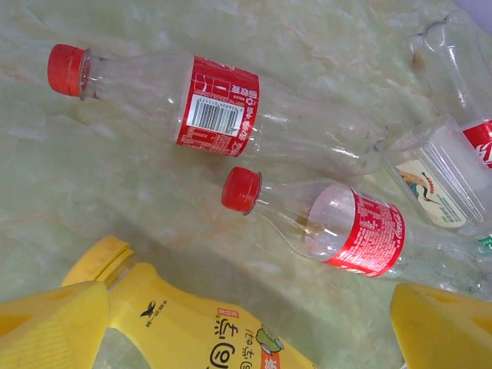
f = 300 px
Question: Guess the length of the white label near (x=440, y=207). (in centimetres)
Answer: 7.6

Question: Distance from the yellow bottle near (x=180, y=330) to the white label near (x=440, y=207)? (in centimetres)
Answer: 25.1

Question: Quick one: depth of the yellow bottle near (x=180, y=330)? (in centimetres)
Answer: 16.3

